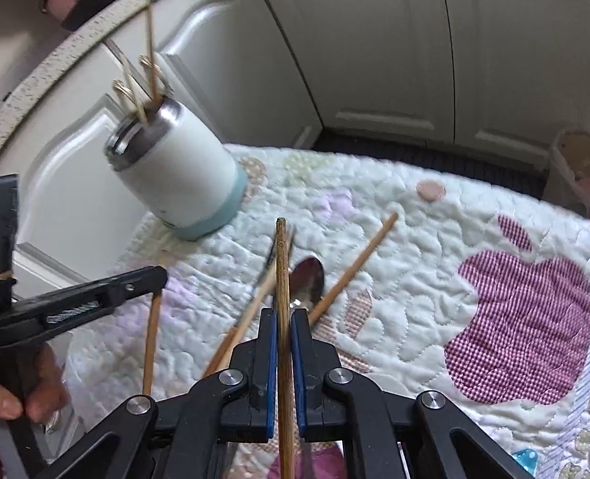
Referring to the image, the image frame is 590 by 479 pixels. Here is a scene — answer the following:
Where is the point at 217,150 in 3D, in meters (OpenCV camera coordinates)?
(-0.073, -0.086, 0.269)

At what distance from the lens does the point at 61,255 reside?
39.9 centimetres

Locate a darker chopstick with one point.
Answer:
(284, 286)

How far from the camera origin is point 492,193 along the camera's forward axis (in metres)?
0.206

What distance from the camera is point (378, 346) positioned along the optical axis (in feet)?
0.622

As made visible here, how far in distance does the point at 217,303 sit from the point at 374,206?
0.523 feet

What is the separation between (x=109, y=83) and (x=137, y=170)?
0.325 metres

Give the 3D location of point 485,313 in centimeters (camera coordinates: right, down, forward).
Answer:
(13.1, 5.0, 17.0)

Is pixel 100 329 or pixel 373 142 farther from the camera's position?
pixel 373 142

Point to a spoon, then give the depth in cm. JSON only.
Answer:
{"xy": [309, 279], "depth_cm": 21.4}

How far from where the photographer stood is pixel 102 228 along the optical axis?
1.511ft

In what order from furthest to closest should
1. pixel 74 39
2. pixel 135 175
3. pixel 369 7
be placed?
pixel 369 7
pixel 74 39
pixel 135 175

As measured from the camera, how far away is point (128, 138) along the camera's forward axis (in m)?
0.220

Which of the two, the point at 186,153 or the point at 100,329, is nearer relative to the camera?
the point at 186,153

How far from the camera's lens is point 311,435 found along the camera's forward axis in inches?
2.57

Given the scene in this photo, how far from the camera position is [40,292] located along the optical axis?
0.369 meters

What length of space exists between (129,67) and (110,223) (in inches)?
11.52

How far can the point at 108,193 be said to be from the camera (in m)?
0.454

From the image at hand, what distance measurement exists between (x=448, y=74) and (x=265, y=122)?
50.6 cm
